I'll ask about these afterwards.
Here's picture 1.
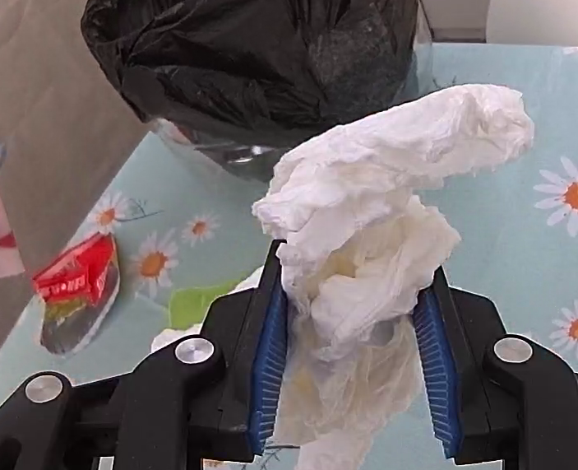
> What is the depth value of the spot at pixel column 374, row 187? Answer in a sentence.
The camera sees the spot at pixel column 374, row 187 at a depth of 10.6 centimeters.
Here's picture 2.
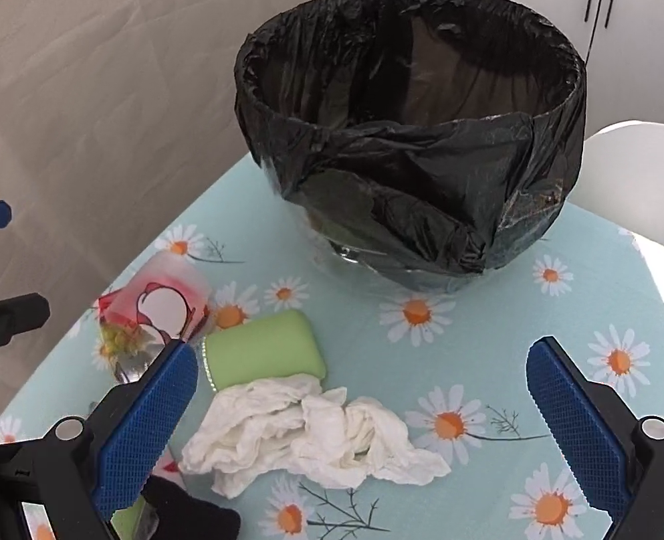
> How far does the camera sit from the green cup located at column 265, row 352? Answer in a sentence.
The distance between the lens and the green cup located at column 265, row 352 is 29.5 centimeters.
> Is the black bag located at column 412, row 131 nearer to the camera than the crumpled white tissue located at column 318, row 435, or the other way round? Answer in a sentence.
Weighing the crumpled white tissue located at column 318, row 435 against the black bag located at column 412, row 131 for camera distance, the nearer is the black bag.
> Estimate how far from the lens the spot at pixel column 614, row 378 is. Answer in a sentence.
In camera coordinates, the spot at pixel column 614, row 378 has a depth of 27.1 centimeters.
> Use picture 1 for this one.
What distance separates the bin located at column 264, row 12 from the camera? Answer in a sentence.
The distance from the camera to the bin located at column 264, row 12 is 24.2 centimeters.
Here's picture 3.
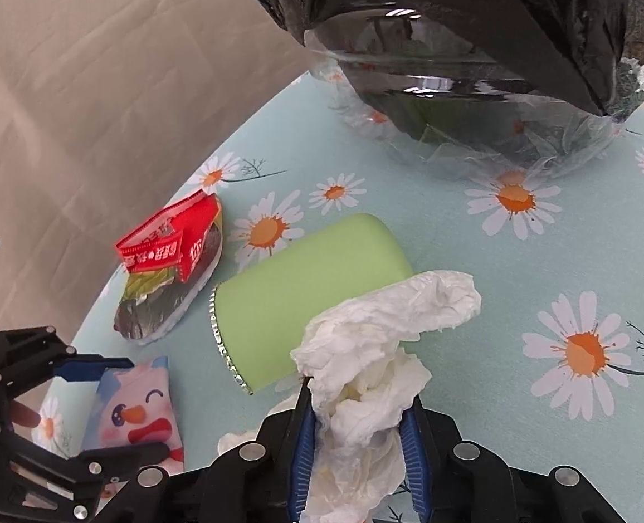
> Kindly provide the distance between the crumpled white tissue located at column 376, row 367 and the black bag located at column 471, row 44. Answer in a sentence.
The vector from the crumpled white tissue located at column 376, row 367 to the black bag located at column 471, row 44 has a length of 12.1 centimeters.
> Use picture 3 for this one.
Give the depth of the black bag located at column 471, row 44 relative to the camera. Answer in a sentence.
In camera coordinates, the black bag located at column 471, row 44 has a depth of 9.8 centimeters.
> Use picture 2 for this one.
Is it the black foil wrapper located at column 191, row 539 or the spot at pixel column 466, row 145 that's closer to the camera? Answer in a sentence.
Of the black foil wrapper located at column 191, row 539 and the spot at pixel column 466, row 145, the one in front from the camera's view is the spot at pixel column 466, row 145.
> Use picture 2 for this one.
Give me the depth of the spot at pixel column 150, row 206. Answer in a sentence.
The spot at pixel column 150, row 206 has a depth from the camera of 63.4 centimeters.
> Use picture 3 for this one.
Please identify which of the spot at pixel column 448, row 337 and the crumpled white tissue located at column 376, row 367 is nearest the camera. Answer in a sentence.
Looking at the spot at pixel column 448, row 337 and the crumpled white tissue located at column 376, row 367, what sits nearer the lens is the crumpled white tissue located at column 376, row 367.
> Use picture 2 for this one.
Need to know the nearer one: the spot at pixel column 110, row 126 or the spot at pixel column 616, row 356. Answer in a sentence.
When the spot at pixel column 110, row 126 and the spot at pixel column 616, row 356 are compared by distance to the camera, the closer is the spot at pixel column 616, row 356.
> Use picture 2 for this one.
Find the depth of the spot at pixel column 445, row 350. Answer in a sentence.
The image puts the spot at pixel column 445, row 350 at a depth of 31.2 centimeters.
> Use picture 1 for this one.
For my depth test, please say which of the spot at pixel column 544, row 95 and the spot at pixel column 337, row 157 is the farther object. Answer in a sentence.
Looking at the spot at pixel column 544, row 95 and the spot at pixel column 337, row 157, the one further back is the spot at pixel column 544, row 95.
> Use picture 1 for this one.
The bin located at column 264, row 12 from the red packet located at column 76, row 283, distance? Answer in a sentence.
The red packet located at column 76, row 283 lies at a distance from the bin located at column 264, row 12 of about 31.3 centimeters.
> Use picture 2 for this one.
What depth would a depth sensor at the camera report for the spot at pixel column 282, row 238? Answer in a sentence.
The spot at pixel column 282, row 238 sits 39.5 centimeters from the camera.
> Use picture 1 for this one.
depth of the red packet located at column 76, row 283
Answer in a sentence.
Measured from the camera, the red packet located at column 76, row 283 is 43.9 centimeters away.
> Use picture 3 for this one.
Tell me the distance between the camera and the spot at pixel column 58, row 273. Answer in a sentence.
The estimated depth of the spot at pixel column 58, row 273 from the camera is 39.7 centimeters.
